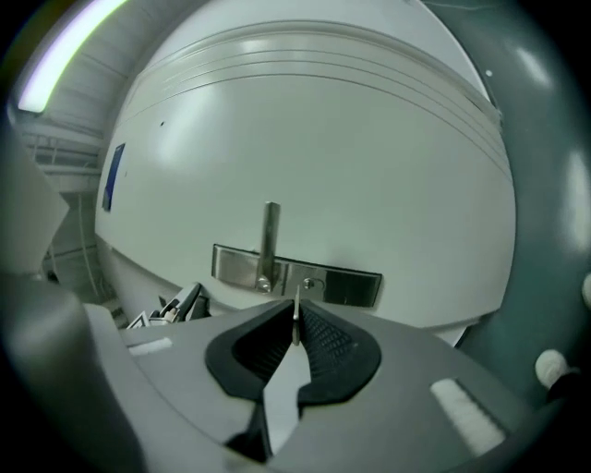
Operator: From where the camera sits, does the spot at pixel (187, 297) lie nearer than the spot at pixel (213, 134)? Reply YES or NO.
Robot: YES
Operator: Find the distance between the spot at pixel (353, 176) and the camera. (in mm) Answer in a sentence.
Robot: The estimated depth of the spot at pixel (353, 176) from the camera is 275 millimeters.
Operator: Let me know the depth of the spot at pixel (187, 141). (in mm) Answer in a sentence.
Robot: Measured from the camera, the spot at pixel (187, 141) is 309 millimeters away.
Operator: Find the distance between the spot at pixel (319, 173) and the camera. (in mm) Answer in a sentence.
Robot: The spot at pixel (319, 173) appears at a camera distance of 279 millimeters.
